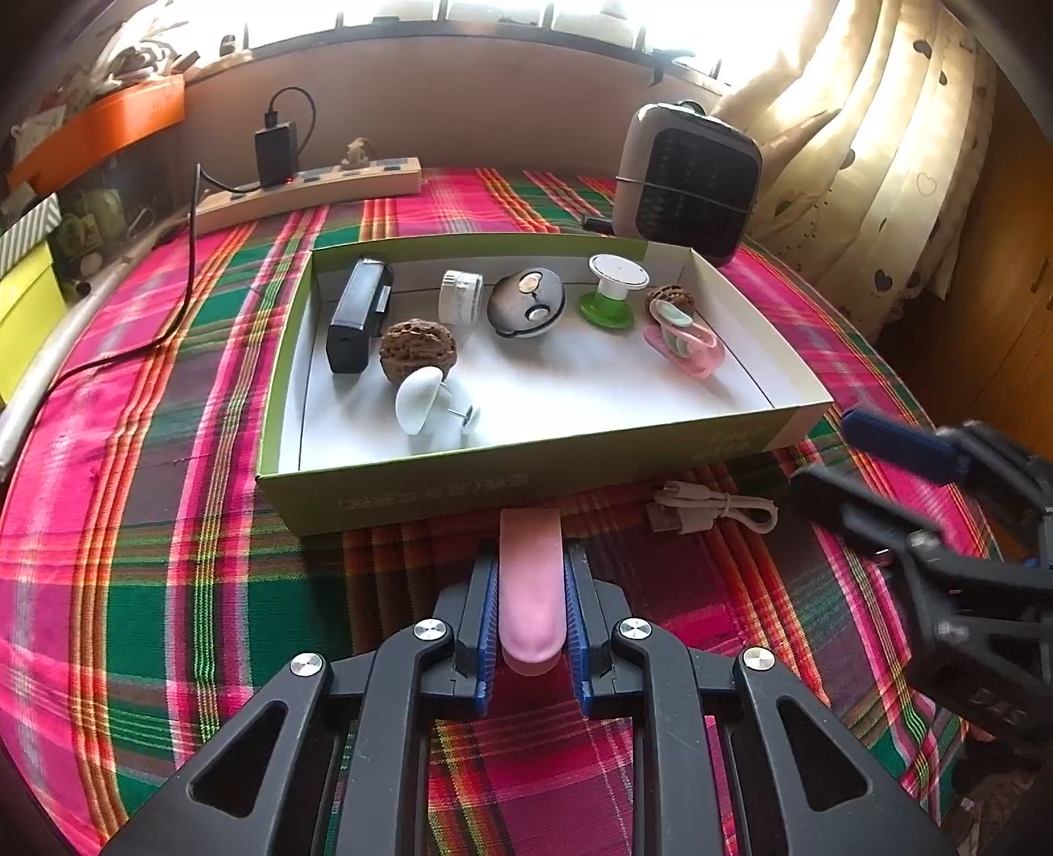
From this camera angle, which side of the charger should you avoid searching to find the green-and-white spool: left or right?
Left.

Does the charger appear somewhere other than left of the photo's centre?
No.

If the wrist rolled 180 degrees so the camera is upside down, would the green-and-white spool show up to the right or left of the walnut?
Left.

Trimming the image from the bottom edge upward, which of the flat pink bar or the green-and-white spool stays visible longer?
The green-and-white spool.

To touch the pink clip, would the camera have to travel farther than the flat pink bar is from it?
Yes.

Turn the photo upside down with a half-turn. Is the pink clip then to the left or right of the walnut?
Left.

